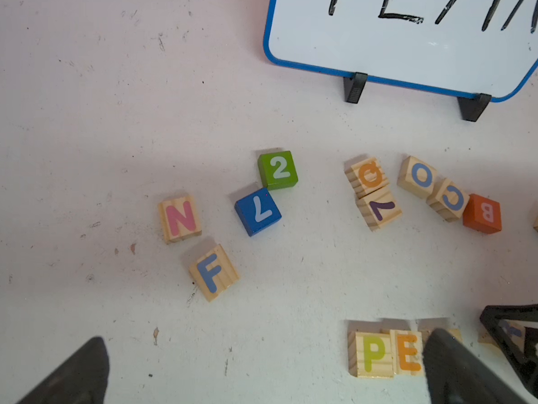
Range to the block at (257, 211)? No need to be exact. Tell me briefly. 25 centimeters or so.
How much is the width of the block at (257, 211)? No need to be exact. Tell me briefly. It's about 3 centimeters across.
